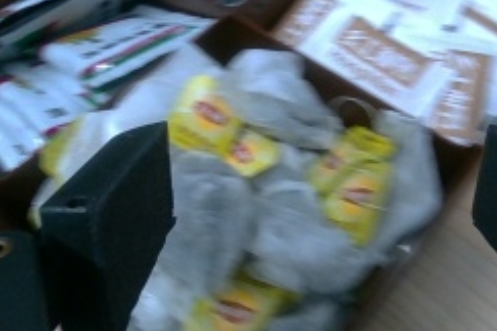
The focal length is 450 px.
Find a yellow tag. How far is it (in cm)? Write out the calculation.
Position in the image: (203, 119)
Edges: (177, 102), (235, 132)
Size in pixels = √((235 - 177)² + (132 - 102)²) = 65 px
Physical size ≈ 2.6 cm
Depth = focal length · physical size / size in pixels = 450 · 2.6 / 65 = 18.0 cm
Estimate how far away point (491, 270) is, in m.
0.18
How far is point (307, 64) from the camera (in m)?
0.18
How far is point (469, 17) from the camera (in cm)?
22.3
